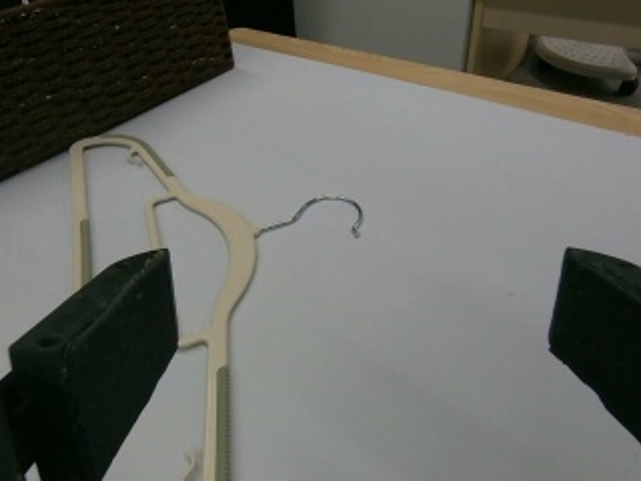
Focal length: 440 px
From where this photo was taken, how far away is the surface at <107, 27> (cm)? 41.3
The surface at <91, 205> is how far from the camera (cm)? 36.1
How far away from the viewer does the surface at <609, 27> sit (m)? 1.199
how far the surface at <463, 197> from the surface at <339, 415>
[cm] 19.0
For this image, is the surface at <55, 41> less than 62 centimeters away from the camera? yes
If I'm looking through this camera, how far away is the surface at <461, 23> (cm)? 139.7
